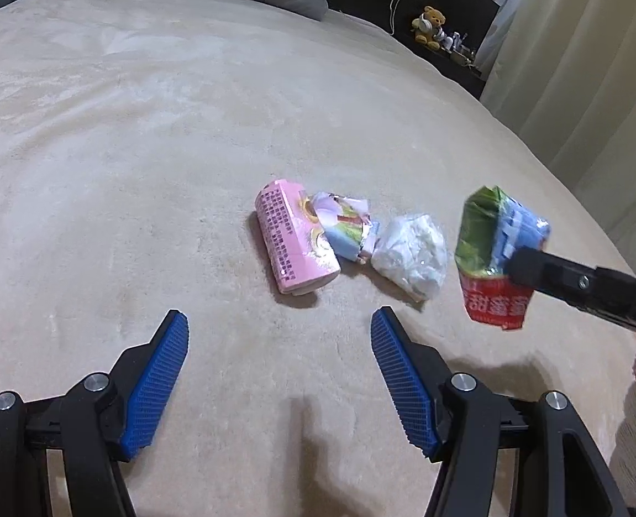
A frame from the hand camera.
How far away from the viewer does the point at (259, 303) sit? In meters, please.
~0.184 metres
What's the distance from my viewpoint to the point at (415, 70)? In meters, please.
~0.906 metres
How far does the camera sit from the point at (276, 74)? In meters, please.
~0.414 metres
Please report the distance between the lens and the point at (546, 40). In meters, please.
~1.269 metres
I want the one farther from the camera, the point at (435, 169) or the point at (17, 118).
The point at (435, 169)
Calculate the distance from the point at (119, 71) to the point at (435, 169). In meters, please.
~0.389 metres
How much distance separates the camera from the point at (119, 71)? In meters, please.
~0.282 metres
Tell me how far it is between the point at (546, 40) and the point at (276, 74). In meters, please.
~1.832 metres
